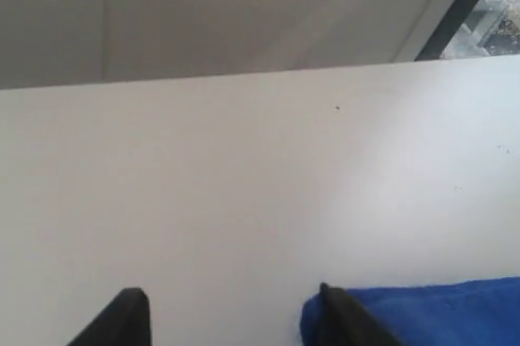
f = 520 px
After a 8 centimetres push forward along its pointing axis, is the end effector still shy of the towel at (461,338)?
yes
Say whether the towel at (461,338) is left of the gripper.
no
